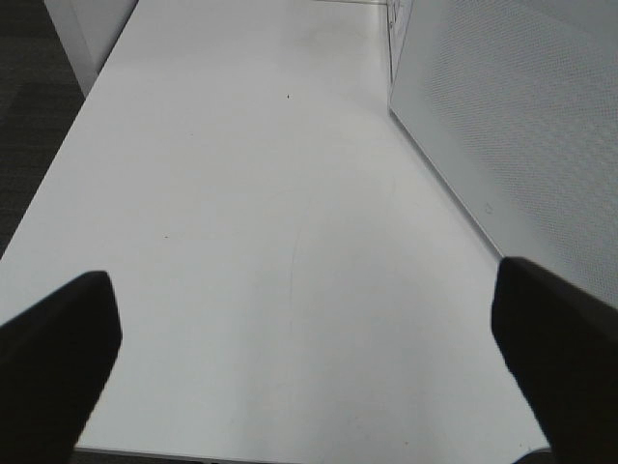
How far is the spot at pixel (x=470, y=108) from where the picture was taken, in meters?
about 0.398 meters
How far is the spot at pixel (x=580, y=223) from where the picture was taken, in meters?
about 0.323 meters
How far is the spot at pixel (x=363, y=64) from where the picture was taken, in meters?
about 0.600 meters
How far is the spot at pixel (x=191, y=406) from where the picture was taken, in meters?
about 0.344 meters
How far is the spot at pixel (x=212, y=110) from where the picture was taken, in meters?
about 0.539 meters
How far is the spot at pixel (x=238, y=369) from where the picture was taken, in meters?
about 0.360 meters
